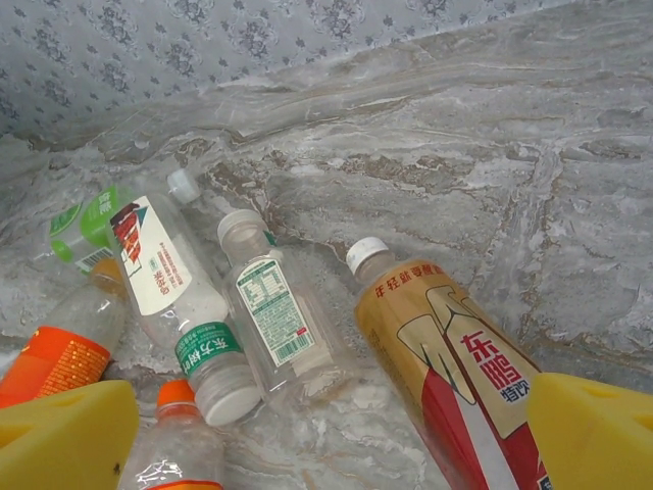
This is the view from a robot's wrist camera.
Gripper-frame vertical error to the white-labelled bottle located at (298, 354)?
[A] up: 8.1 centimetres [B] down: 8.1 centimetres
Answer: B
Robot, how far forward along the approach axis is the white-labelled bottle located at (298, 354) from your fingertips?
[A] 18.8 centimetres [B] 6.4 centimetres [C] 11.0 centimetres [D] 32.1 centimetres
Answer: C
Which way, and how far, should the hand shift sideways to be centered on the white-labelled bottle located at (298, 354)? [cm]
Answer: left: 1.7 centimetres
